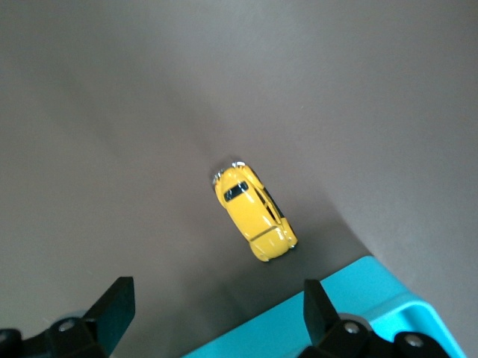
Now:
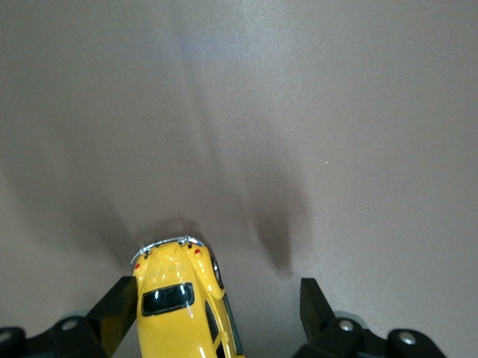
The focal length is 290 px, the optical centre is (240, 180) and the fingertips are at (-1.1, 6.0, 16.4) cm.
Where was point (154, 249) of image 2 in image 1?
[222, 174]
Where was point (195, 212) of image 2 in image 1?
[235, 149]
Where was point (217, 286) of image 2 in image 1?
[259, 182]
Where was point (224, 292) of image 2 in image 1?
[264, 186]
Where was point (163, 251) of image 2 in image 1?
[226, 172]
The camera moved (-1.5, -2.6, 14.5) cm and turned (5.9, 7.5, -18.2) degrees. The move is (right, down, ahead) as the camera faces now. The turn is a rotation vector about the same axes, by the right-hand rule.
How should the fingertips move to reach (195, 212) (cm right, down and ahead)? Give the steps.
Match in image 1: (235, 149)
Lens distortion: small
Without the rotation = (235, 149) rotated by (-5.9, -7.5, 18.2) degrees = (203, 172)
Parallax in y = 172 - 212 = -40 px
Pixels from centre = 172 - 180 = -8 px
Depth = (focal length · move down - pixels from centre · move ahead) / parallax = (290 · (-2.6) - (-8) · 14.5) / (-40) = (-754 - (-116)) / (-40) = -638 / (-40) = 15.9 cm
Right of the camera = (x - centre x) · depth / focal length = (195 - 240) · 15.9 / 290 = -2.5 cm
Down from the camera = (y - centre y) · depth / focal length = (212 - 180) · 15.9 / 290 = 1.8 cm
From the fingertips = (right, down, depth) - fingertips = (-2.5, 1.8, 15.9) - (-1.1, 6.0, 16.4) = (-1.4, -4.2, -0.5) cm
Between the fingers? no
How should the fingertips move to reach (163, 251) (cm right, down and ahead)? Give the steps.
Match in image 1: (226, 172)
Lens distortion: small
Without the rotation = (226, 172) rotated by (-5.9, -7.5, 18.2) degrees = (187, 191)
Parallax in y = 191 - 251 = -60 px
Pixels from centre = 191 - 180 = 11 px
Depth = (focal length · move down - pixels from centre · move ahead) / parallax = (290 · (-2.6) - 11 · 14.5) / (-60) = (-754 - 159.5) / (-60) = -913.5 / (-60) = 15.2 cm
Right of the camera = (x - centre x) · depth / focal length = (163 - 240) · 15.2 / 290 = -4.0 cm
Down from the camera = (y - centre y) · depth / focal length = (251 - 180) · 15.2 / 290 = 3.7 cm
From the fingertips = (right, down, depth) - fingertips = (-4.0, 3.7, 15.2) - (-1.1, 6.0, 16.4) = (-2.9, -2.3, -1.2) cm
Between the fingers? no
